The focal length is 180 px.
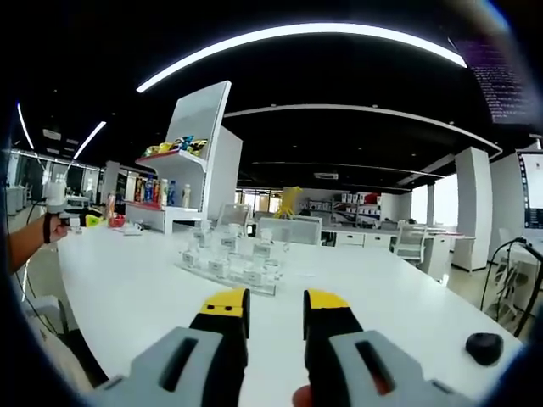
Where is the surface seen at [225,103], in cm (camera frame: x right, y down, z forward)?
(-46.8, -89.8, 135.6)

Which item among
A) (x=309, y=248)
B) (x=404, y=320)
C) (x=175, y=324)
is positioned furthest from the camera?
(x=309, y=248)

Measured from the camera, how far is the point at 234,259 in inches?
18.35

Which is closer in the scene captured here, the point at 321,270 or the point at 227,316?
the point at 227,316

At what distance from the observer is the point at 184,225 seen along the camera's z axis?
140.1 centimetres

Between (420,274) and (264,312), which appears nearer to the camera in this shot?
(264,312)

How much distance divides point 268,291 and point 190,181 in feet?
3.863

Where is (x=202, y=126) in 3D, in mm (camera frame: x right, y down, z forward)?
(-646, -662, 1329)

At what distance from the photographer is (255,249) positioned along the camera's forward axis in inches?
18.59

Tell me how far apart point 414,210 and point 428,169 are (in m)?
1.596

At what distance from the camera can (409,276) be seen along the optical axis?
19.59 inches

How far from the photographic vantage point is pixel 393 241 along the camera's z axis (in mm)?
2184

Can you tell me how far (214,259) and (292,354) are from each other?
344mm

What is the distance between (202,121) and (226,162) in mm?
2241

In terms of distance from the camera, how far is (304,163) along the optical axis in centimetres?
539.7

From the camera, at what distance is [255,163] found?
18.936ft

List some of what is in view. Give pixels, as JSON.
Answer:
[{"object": "bench", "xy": [127, 287]}]

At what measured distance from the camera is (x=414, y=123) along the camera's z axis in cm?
242.8
